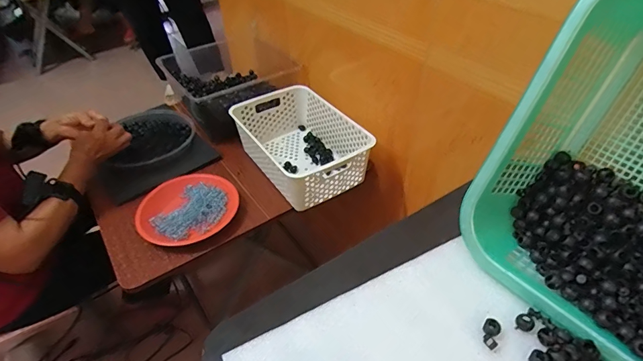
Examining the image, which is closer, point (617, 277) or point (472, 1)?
point (617, 277)

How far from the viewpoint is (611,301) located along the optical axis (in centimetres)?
34.2

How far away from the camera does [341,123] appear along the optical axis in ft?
2.88

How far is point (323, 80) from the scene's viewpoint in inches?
39.67

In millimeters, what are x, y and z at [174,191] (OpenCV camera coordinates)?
(-317, 24, 827)

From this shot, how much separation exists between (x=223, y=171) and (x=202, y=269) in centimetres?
47.1

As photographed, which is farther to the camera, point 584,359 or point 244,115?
point 244,115

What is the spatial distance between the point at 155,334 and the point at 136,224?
1.547 ft

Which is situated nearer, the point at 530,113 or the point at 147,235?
the point at 530,113

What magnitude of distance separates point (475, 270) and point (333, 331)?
0.550 feet

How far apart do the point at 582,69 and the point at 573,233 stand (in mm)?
164

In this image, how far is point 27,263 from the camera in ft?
2.30

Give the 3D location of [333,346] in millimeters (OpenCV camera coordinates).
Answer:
(11, 152, 350)

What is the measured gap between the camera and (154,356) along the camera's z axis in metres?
1.11

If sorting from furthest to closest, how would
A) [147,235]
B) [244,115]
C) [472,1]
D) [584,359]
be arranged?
[244,115] > [147,235] > [472,1] > [584,359]

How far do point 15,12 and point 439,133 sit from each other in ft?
2.71

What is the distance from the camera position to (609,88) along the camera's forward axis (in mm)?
391

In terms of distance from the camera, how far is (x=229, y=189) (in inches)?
32.41

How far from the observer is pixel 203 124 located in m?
0.96

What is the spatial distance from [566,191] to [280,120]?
716 millimetres

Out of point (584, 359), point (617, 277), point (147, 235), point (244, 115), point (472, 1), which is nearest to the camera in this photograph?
point (584, 359)

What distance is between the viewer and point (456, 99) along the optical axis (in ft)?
2.50

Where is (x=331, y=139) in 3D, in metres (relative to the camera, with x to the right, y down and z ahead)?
(0.024, -0.100, 0.938)
